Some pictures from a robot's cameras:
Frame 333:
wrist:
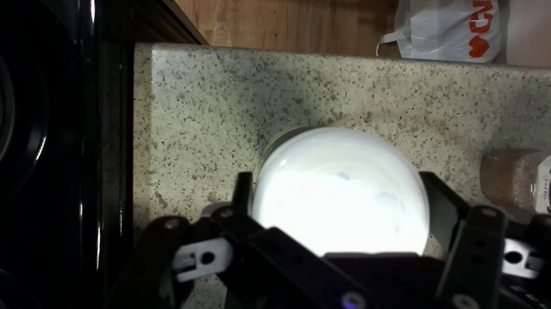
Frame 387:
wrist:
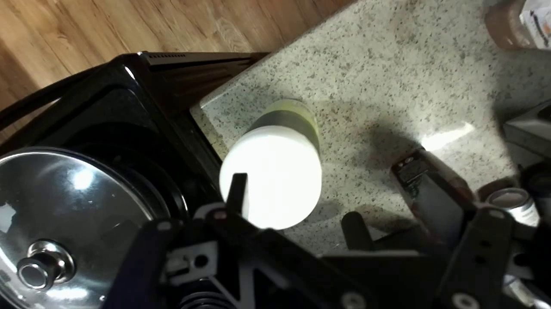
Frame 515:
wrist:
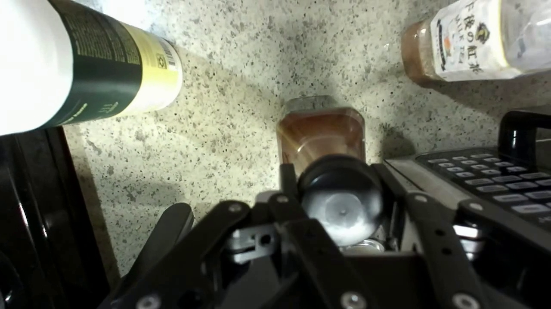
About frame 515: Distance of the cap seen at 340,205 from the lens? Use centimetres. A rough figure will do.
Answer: 14
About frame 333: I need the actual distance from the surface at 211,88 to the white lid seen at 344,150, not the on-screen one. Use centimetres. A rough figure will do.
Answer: 23
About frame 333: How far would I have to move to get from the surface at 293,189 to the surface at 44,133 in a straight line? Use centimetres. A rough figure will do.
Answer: 26
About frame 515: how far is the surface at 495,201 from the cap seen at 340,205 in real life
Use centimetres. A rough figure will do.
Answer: 11
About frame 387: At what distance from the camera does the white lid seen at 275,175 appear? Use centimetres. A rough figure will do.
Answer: 25
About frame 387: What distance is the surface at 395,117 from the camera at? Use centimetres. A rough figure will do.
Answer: 44
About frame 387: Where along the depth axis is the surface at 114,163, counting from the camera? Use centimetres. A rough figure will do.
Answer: 42
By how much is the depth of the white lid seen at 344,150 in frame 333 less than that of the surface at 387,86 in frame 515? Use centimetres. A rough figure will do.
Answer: 20
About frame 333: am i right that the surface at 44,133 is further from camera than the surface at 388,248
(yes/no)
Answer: Yes
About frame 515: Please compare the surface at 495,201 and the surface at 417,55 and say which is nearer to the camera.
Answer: surface at 495,201
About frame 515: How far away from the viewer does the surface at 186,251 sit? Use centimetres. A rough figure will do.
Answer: 9
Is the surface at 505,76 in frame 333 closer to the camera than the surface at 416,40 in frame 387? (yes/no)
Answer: Yes
